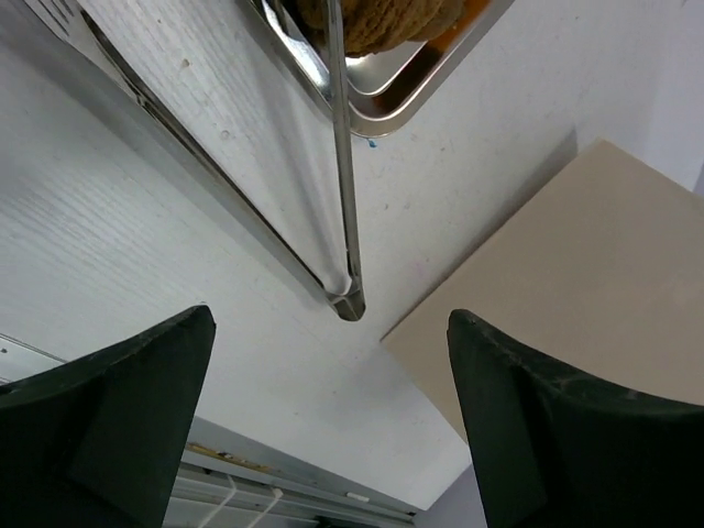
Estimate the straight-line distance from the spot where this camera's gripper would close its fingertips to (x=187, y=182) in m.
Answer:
0.10

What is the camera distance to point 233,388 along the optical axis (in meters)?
0.30

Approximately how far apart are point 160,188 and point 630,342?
317mm

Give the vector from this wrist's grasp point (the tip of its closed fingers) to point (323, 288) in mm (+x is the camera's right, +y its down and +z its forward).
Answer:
(-8, -3, 146)

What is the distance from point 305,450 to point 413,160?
282mm

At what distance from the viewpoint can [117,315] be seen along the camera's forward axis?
0.714 ft

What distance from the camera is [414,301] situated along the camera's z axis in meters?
0.38

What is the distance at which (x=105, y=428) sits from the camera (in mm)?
84

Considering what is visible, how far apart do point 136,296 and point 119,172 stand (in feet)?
0.22

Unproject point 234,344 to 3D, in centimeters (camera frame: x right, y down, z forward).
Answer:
(-7.0, 4.9, 27.7)

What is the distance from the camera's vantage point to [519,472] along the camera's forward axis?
0.09m

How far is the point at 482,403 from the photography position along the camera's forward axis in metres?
0.11

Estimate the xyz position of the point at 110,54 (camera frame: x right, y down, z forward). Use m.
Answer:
(-0.087, -0.080, 0.159)

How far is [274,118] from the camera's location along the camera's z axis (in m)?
0.21

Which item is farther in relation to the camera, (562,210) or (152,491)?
(562,210)

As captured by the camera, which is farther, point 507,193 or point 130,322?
point 507,193

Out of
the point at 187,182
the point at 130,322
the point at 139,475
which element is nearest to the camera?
the point at 139,475

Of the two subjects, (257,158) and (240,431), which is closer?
(257,158)

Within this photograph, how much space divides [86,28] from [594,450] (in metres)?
0.19

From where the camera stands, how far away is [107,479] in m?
0.09

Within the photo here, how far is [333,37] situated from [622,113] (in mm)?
377

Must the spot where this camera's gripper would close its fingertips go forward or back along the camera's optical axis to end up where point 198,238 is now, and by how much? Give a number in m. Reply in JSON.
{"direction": "forward", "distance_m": 0.072}

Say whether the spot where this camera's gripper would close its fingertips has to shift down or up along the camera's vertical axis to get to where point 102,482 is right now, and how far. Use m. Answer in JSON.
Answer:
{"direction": "down", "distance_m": 0.025}

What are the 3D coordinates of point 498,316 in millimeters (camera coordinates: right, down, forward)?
(124, 38, 345)

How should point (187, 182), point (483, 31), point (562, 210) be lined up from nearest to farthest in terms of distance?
point (187, 182)
point (483, 31)
point (562, 210)

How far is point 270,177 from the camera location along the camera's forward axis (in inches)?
8.94

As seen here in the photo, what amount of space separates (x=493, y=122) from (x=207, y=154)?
0.691 ft
